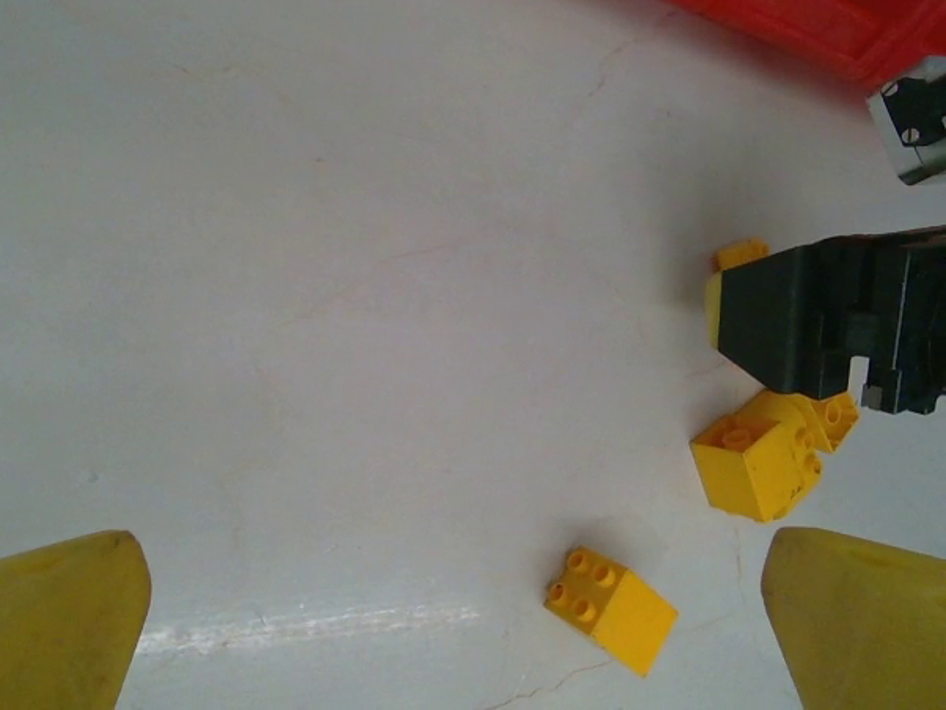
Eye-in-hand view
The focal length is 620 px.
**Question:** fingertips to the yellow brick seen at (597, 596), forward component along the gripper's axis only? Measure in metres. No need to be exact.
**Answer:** Around 0.11 m forward.

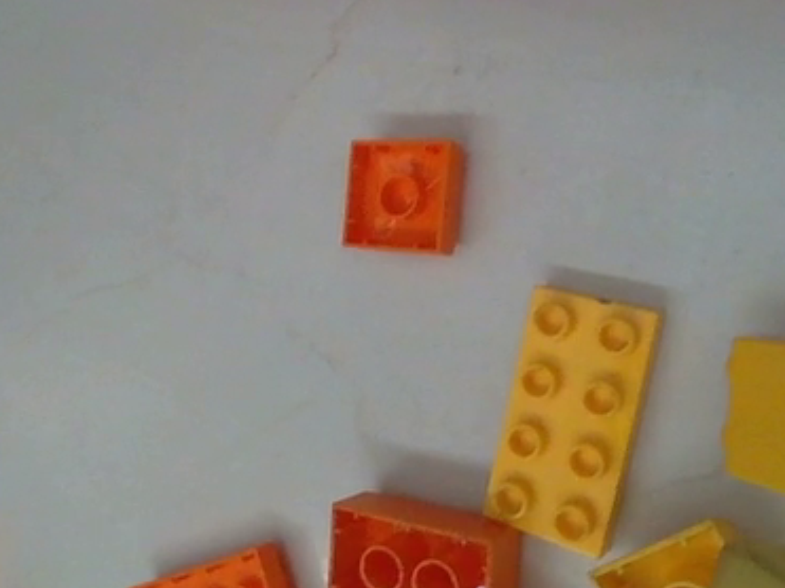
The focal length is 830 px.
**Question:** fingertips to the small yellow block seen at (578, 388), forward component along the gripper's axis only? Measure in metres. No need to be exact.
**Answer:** Around 0.11 m forward.

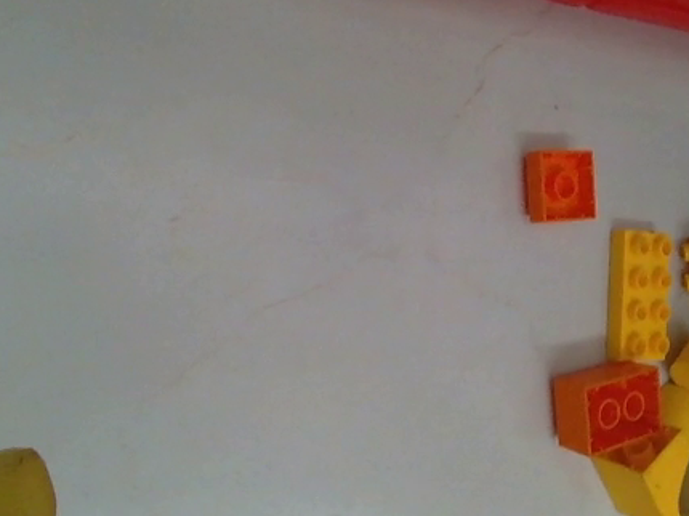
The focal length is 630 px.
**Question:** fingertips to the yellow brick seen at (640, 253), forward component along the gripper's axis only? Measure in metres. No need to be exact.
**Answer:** Around 0.20 m forward.

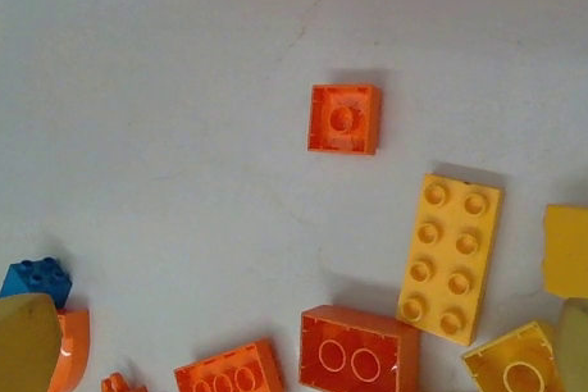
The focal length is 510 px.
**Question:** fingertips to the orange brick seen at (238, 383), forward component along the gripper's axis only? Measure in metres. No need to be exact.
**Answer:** Around 0.10 m forward.

